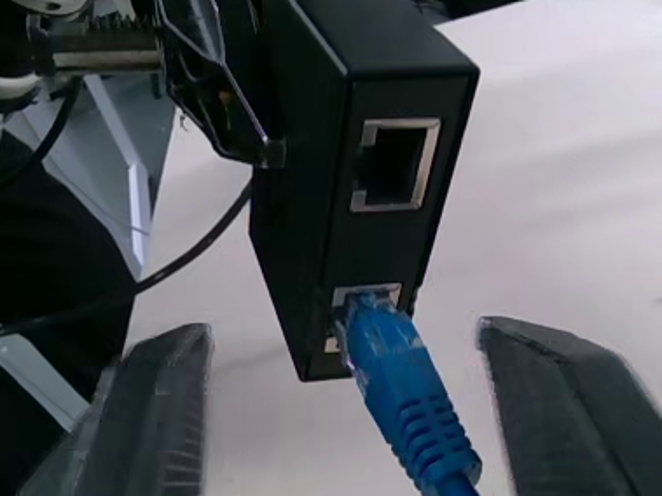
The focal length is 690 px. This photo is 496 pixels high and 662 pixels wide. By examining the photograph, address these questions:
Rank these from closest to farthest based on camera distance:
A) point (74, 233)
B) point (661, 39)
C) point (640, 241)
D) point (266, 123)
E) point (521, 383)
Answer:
point (521, 383) → point (266, 123) → point (640, 241) → point (661, 39) → point (74, 233)

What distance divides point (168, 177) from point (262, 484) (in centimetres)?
26.9

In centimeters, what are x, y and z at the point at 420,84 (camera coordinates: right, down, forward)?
(1.3, -2.4, 10.5)

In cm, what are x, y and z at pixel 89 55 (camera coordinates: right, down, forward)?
(-5.8, -4.6, 16.6)

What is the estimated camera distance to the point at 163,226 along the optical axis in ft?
1.317

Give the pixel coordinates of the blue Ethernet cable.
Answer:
(427, 432)

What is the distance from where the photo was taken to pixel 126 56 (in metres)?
0.166

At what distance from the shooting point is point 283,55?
0.404ft

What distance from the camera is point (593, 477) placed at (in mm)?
66

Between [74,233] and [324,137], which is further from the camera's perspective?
[74,233]

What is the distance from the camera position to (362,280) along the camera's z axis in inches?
4.83

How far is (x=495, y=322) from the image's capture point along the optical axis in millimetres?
104

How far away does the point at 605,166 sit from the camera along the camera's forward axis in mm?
366

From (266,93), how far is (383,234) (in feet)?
0.115

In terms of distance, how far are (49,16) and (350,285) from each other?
19.5 cm

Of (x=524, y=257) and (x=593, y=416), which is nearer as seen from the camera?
(x=593, y=416)

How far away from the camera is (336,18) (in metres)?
0.115

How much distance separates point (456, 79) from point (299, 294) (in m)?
0.049
